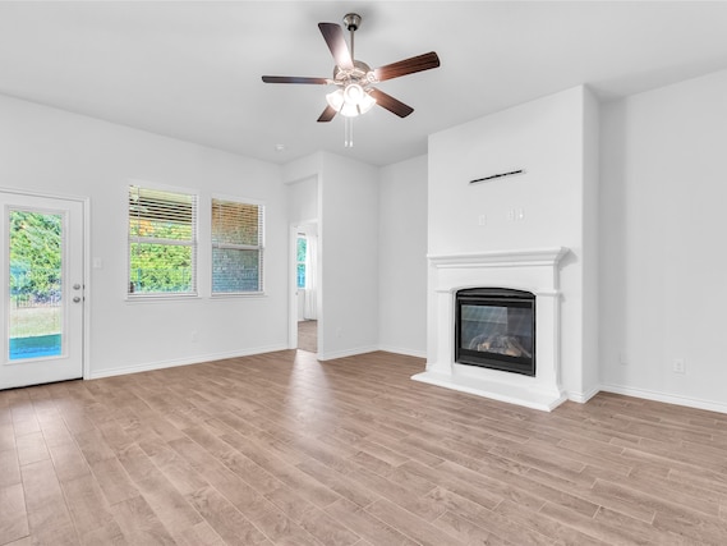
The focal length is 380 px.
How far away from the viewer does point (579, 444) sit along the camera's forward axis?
105 inches

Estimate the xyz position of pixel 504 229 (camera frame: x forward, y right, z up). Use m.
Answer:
(4.10, 1.49, 0.46)

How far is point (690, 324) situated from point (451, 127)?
3055 millimetres

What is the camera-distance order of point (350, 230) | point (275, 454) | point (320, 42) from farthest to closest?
point (350, 230) > point (320, 42) > point (275, 454)

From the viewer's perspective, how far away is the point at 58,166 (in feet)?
13.3

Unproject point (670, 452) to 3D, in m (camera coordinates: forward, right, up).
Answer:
(2.55, 2.01, -1.17)

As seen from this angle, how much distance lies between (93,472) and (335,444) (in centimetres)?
145

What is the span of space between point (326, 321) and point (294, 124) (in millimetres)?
2610

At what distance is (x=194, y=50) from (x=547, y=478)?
151 inches

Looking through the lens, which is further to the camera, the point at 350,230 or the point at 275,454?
the point at 350,230

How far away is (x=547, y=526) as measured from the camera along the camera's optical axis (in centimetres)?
179

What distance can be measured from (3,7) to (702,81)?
546 centimetres

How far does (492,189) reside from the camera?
165 inches

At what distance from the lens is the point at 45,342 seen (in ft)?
13.1

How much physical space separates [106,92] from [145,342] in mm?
2786

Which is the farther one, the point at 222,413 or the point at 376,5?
the point at 222,413

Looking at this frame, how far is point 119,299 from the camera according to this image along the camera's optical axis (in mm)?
4471

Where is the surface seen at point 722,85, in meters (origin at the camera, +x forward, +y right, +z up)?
(3.36, 3.08, 1.61)

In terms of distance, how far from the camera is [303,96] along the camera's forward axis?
12.3 ft

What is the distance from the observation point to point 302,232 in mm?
10620

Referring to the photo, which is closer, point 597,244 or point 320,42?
point 320,42

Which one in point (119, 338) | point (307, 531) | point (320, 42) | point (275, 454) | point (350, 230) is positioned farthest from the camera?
point (350, 230)

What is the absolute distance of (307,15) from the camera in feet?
8.51
